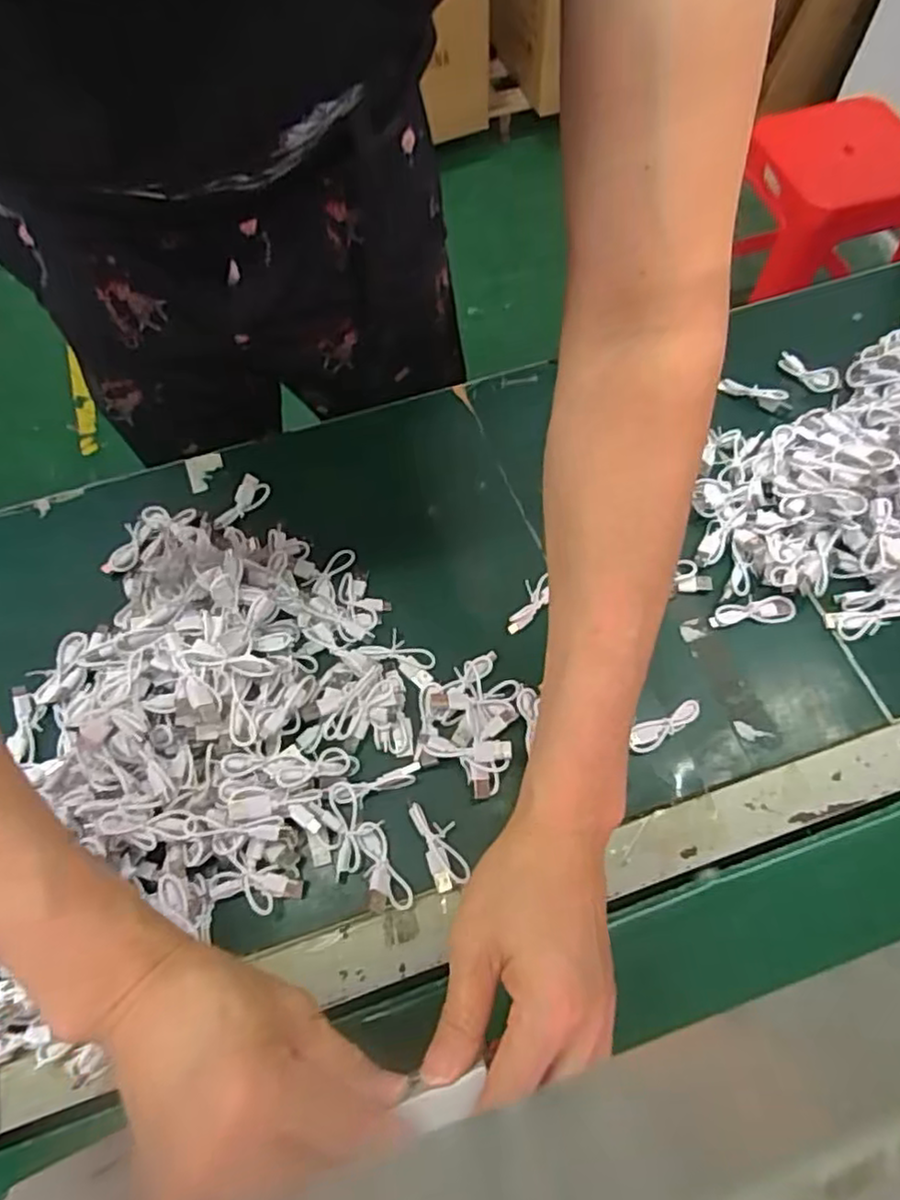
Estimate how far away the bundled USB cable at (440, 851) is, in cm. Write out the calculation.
Edges: (417, 803), (449, 893)
Real size: about 6.3 cm
Size in the image = sqrt((449 - 417)^2 + (893 - 803)^2) = 96 px
Focal length: about 680 px
Distance from the camera = focal length * real size / size in the image = 680 * 6.3 / 96 = 44.6 cm
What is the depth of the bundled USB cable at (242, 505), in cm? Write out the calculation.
Edges: (253, 475), (216, 528)
Real size: about 5.3 cm
Size in the image = sqrt((253 - 216)^2 + (528 - 475)^2) = 65 px
Distance from the camera = focal length * real size / size in the image = 680 * 5.3 / 65 = 55.4 cm
